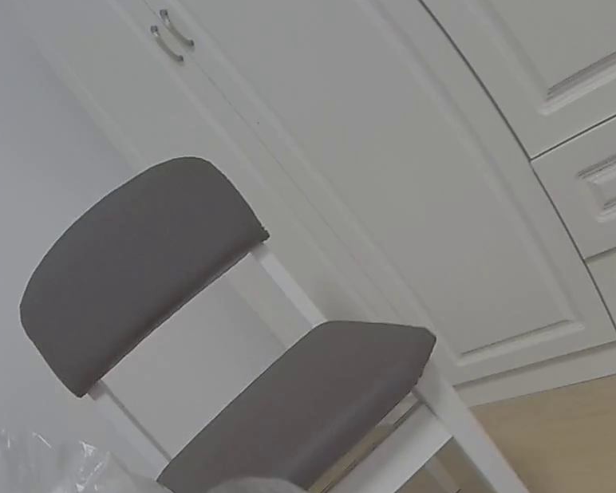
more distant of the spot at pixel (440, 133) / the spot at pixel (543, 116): the spot at pixel (440, 133)
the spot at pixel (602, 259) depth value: 57.0 centimetres
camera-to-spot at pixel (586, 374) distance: 67.2 centimetres
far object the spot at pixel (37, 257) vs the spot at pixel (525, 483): the spot at pixel (37, 257)
